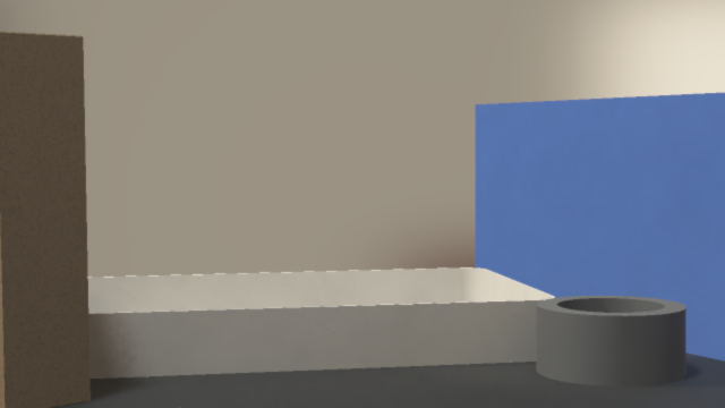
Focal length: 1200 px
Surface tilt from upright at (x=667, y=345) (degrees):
0°
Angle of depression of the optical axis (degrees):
3°
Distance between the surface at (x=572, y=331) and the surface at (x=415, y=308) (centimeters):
12.4cm
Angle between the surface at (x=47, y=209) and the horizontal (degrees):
90°
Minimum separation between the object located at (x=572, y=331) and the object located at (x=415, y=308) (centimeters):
0.6cm
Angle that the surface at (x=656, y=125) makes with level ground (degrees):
90°
